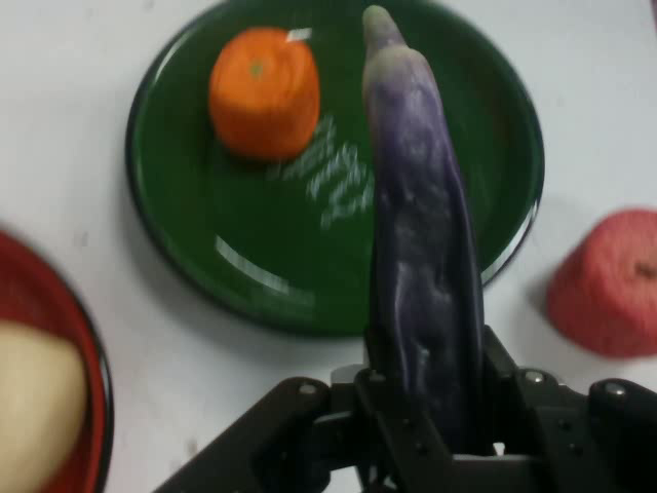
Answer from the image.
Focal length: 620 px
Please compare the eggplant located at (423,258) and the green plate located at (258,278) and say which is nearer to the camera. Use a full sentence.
Of the two, the eggplant located at (423,258) and the green plate located at (258,278), the one nearest the camera is the eggplant.
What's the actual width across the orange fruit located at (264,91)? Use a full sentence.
The estimated width of the orange fruit located at (264,91) is 6.3 centimeters.
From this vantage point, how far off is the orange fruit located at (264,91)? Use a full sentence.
Seen from the camera, the orange fruit located at (264,91) lies at a depth of 32.5 centimeters.
